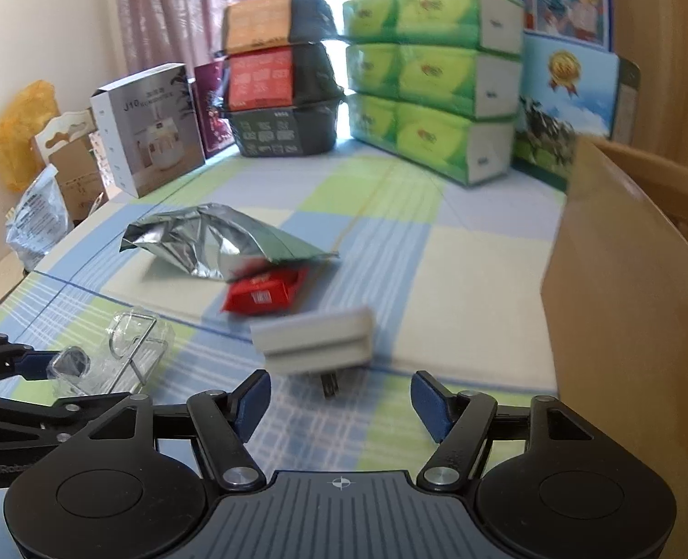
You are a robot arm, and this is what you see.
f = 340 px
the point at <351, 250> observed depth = 29.7 cm.
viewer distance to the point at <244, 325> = 23.7 cm.
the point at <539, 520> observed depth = 3.8 cm.
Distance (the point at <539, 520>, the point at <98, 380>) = 21.4 cm.
